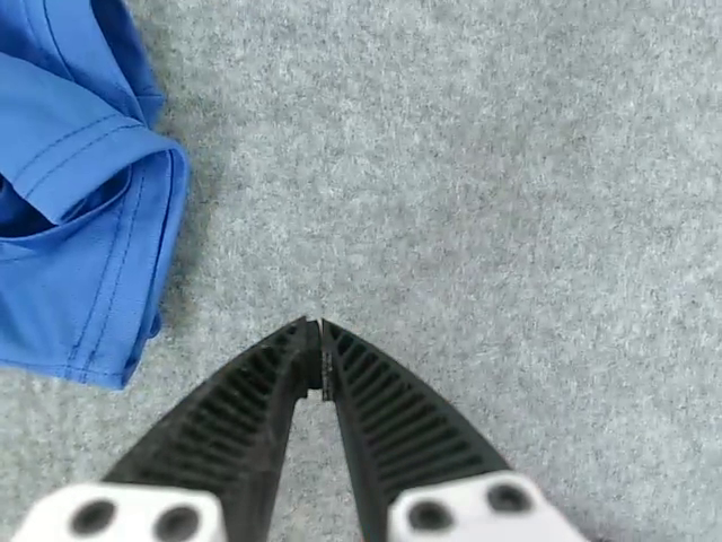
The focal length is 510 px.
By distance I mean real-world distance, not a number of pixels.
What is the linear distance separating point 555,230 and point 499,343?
6.1 cm

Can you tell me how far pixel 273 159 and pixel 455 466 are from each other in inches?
6.42

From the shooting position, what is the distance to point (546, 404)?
256 mm

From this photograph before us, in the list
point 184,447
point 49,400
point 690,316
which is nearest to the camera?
point 184,447

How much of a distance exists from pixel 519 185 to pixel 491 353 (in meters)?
0.08

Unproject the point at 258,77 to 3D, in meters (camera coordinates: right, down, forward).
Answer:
(-0.040, -0.078, 0.215)

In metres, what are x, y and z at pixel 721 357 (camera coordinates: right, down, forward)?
(0.199, 0.051, 0.278)

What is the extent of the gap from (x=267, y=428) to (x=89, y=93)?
0.14 metres

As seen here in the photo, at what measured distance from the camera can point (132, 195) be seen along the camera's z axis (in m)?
0.19

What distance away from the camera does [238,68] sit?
214mm

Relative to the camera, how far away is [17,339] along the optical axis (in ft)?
0.61

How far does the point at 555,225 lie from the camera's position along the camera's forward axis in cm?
24.8

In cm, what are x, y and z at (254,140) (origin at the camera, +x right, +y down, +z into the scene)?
(-4.2, -5.2, 21.7)

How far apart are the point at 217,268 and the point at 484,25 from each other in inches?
6.27

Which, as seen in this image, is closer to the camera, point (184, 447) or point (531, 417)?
point (184, 447)

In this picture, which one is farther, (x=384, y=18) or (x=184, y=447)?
(x=384, y=18)

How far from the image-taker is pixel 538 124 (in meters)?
0.24

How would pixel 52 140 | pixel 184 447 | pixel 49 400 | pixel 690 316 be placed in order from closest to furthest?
pixel 184 447
pixel 52 140
pixel 49 400
pixel 690 316

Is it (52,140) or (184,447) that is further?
(52,140)

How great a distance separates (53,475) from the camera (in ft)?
0.71

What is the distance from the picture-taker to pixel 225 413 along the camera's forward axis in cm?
9.7

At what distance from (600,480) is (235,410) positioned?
0.801 ft

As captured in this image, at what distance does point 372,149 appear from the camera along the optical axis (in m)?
0.23
